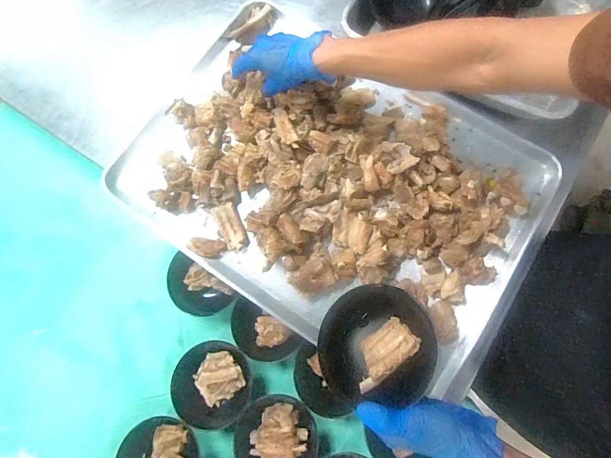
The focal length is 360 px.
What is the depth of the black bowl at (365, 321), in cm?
45.4
